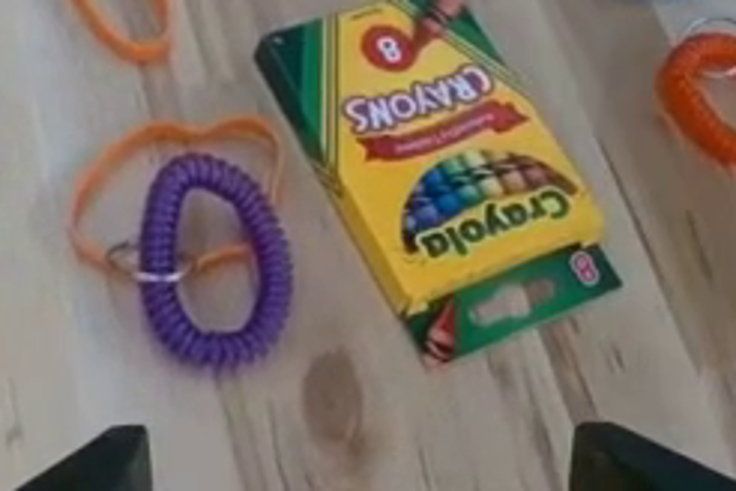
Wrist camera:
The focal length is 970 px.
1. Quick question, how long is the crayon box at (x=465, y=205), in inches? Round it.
Approximately 4 inches.
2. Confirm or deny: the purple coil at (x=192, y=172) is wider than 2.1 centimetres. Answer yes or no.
Yes.
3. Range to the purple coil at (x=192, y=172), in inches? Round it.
Approximately 10 inches.
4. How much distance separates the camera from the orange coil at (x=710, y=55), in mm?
Approximately 330 millimetres.
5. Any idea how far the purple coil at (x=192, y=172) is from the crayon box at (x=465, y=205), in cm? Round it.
Approximately 8 centimetres.
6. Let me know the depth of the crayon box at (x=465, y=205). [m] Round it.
Approximately 0.28 metres.
